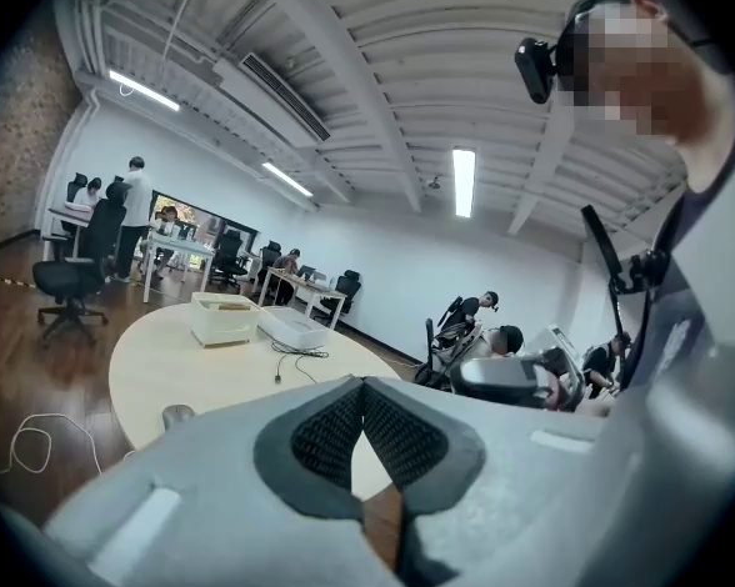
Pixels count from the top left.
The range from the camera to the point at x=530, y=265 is 2.4 m.
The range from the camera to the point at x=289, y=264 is 2.9 m.
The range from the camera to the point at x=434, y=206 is 3.2 m.
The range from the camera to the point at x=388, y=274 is 3.5 m.
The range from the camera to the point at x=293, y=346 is 0.6 m.
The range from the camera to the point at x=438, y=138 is 1.7 m.
